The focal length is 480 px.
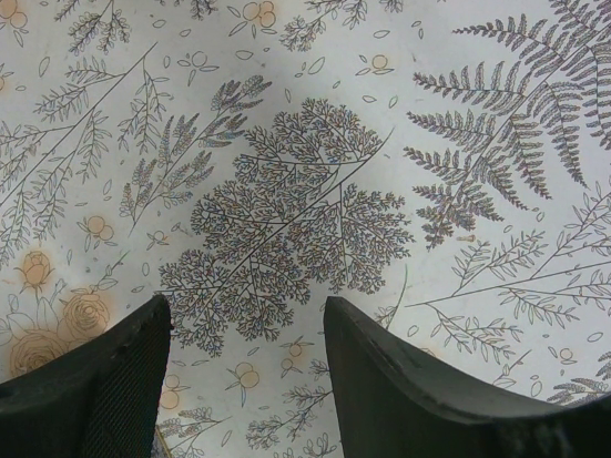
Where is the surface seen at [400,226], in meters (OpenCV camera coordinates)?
(0.049, -0.001, 0.260)

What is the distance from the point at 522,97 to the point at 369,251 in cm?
10.9

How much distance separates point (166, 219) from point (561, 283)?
0.21 m

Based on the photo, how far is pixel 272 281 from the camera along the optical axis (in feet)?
0.85

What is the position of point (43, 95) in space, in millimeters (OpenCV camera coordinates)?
(-146, -75, 255)

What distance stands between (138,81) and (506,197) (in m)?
0.20

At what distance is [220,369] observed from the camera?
0.26 meters

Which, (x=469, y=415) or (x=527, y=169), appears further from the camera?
(x=527, y=169)

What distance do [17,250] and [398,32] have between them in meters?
0.24

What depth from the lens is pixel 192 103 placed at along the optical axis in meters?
0.26

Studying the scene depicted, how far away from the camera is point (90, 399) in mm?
71

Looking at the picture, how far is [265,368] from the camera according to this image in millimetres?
261

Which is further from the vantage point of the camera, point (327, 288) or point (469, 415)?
point (327, 288)

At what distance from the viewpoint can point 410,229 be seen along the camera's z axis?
0.26m

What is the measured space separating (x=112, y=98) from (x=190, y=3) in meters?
0.07

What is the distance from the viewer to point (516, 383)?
0.26m

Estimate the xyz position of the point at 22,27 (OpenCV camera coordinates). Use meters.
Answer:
(-0.158, -0.113, 0.254)

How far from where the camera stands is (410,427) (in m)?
0.07

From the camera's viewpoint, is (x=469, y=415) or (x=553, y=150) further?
(x=553, y=150)

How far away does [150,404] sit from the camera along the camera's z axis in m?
0.12

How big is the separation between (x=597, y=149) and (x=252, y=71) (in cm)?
18.0
